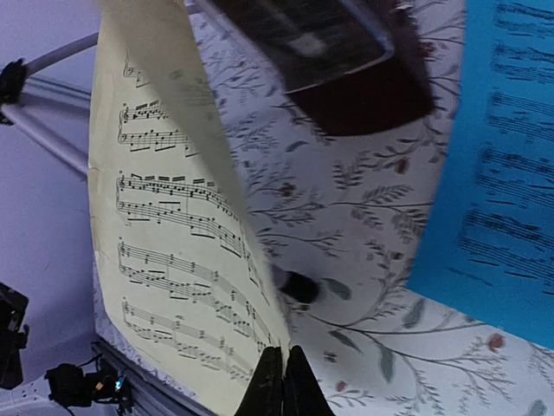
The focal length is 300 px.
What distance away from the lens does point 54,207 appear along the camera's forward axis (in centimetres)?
65.0

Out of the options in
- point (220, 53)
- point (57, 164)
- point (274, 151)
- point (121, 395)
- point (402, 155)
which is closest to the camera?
point (402, 155)

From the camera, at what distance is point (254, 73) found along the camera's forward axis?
0.308m

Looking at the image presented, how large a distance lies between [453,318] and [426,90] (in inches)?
5.71

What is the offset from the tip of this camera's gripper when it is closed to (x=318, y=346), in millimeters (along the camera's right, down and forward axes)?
(30, 56, 118)

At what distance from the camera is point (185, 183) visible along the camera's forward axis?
13.4 centimetres

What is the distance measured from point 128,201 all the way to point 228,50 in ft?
0.942

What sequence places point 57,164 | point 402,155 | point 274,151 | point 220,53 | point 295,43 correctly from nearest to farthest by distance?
point 295,43 < point 402,155 < point 274,151 < point 220,53 < point 57,164

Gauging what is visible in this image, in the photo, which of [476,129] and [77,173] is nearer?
[476,129]

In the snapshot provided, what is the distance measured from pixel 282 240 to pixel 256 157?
8.8 centimetres

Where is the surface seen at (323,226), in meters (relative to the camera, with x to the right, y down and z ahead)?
(0.034, 0.015, 0.225)

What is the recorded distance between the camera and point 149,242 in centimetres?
15.3

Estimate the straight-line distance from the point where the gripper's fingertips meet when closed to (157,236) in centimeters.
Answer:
9.4

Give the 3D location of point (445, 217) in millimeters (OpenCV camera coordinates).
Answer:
(103, 6, 163)

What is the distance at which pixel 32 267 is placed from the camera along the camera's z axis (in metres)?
0.577

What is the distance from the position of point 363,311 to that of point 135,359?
0.444 meters

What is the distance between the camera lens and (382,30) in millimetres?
131

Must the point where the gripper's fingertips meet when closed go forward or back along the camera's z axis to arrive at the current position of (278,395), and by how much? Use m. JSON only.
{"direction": "back", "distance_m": 0.028}

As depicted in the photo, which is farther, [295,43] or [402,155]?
[402,155]

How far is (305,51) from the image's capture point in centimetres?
14.6

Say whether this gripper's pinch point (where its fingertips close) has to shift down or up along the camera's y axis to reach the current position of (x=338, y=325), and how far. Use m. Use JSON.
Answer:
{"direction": "down", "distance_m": 0.036}

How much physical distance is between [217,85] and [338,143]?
0.211 meters

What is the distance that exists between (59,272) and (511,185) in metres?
0.905

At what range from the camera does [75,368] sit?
44.3cm

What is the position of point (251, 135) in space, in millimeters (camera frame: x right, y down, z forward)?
(-28, -72, 295)

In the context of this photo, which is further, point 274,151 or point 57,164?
point 57,164

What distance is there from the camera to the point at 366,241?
0.656ft
